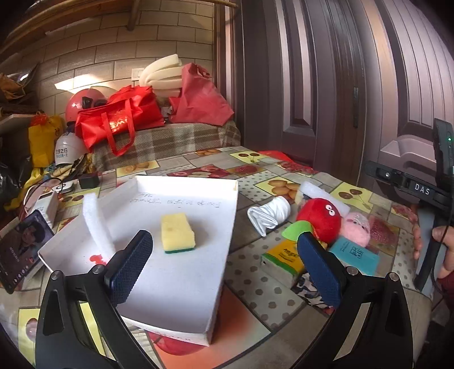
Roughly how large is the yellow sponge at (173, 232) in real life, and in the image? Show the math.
Real span ≈ 4.3 cm
Endpoints: (160, 235), (193, 230)
Span in pixels = √((193 - 160)² + (235 - 230)²) = 33 px
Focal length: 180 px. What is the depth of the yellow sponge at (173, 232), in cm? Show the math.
Distance = focal length · real span / span in pixels = 180 · 4.3 / 33 = 23.5 cm
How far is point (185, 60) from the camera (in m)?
0.931
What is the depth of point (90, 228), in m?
0.156
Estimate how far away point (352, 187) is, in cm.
39.5
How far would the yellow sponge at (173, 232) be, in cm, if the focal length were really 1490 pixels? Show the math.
Distance = focal length · real span / span in pixels = 1490 · 4.3 / 33 = 194.2 cm
